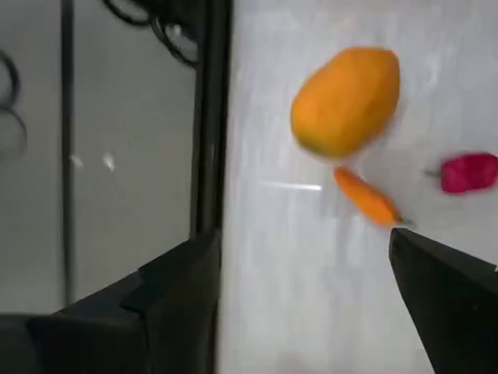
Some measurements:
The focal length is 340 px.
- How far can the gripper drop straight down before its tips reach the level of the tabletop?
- About 13.2cm.
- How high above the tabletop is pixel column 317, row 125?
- About 4.9cm.
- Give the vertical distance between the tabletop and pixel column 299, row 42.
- About 0.0cm.
